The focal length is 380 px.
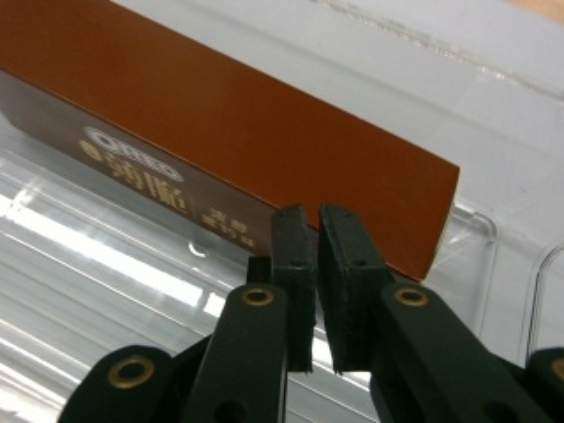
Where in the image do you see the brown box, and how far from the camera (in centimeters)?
(198,133), 12.1 centimeters

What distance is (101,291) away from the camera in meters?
0.158

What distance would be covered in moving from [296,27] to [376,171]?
0.153 metres

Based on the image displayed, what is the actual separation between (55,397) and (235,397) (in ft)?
0.424

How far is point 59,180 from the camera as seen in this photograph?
176 millimetres

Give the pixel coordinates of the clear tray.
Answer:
(557, 230)

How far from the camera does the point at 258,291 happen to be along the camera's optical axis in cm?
7.1

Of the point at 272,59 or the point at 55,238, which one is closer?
the point at 55,238

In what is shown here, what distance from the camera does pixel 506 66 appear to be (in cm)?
24.7

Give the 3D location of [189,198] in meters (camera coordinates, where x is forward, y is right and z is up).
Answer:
(0.154, -0.037, 0.005)

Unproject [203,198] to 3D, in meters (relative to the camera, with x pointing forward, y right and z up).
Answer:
(0.144, -0.030, 0.005)

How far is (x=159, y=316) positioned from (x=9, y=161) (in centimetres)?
10.4

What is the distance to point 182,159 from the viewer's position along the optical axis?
0.124 meters

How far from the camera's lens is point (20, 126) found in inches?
7.04

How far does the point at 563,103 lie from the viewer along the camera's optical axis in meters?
0.239

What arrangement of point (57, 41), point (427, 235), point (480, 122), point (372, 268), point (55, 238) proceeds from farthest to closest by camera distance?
1. point (480, 122)
2. point (55, 238)
3. point (57, 41)
4. point (427, 235)
5. point (372, 268)

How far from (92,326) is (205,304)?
45 mm

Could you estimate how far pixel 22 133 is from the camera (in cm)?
18.4

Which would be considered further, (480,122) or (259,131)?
(480,122)
